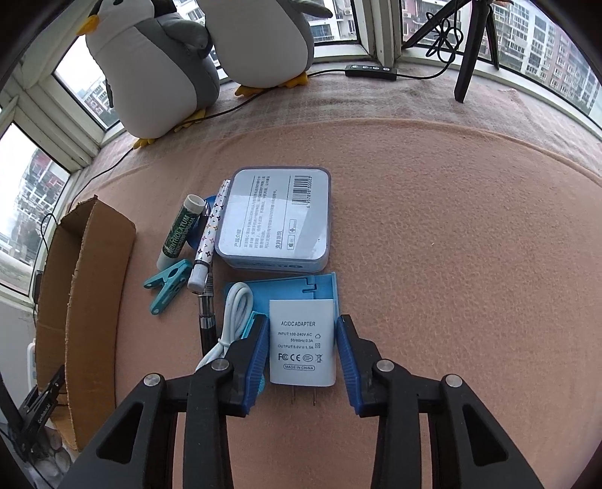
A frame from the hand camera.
The point at (177, 155) — depth (cm)? Use a full sentence. -> In this image, the depth of the point at (177, 155) is roughly 24.5 cm.
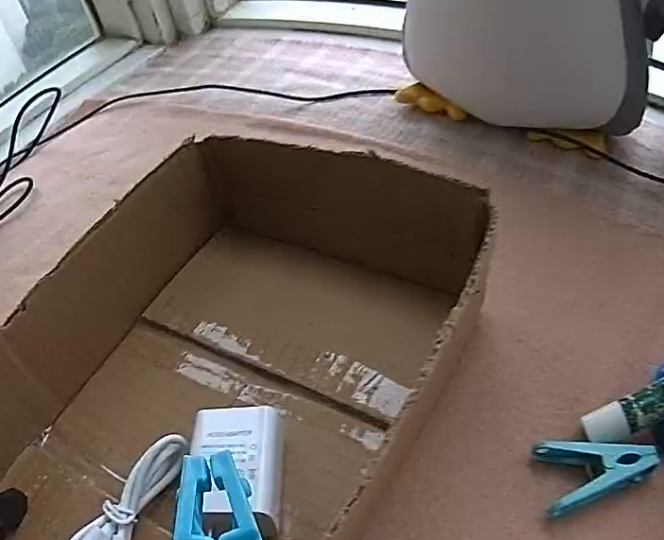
The point at (348, 483) — depth (cm)? Use a full sentence. -> In this image, the depth of the point at (348, 483) is roughly 22.0 cm.
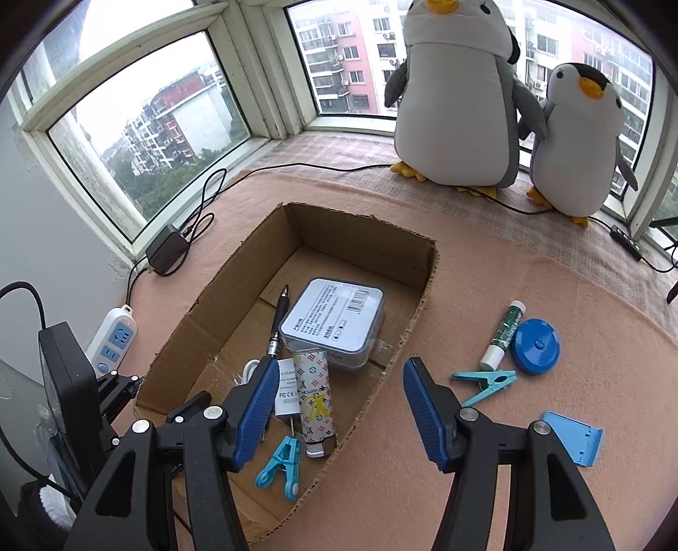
The point at (232, 112) — depth (cm)? Use a full sentence. -> In this image, the depth of the point at (232, 112) is roughly 43.4 cm.
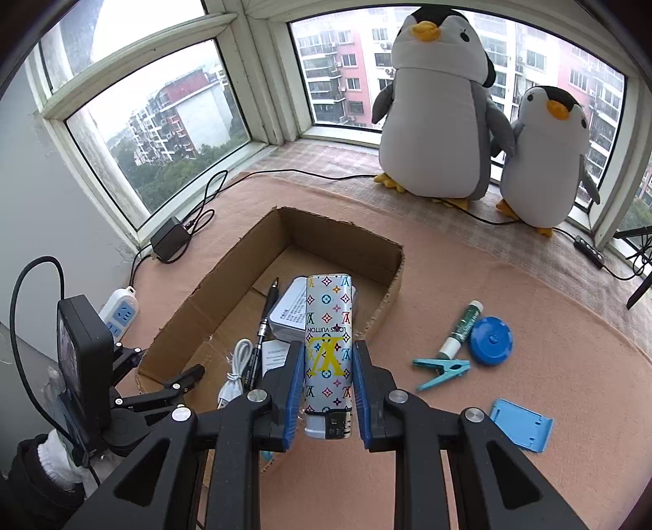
The point at (450, 173) — depth (cm)? Use a full sentence. -> In this image, the depth of the point at (450, 173) is roughly 29.0 cm.
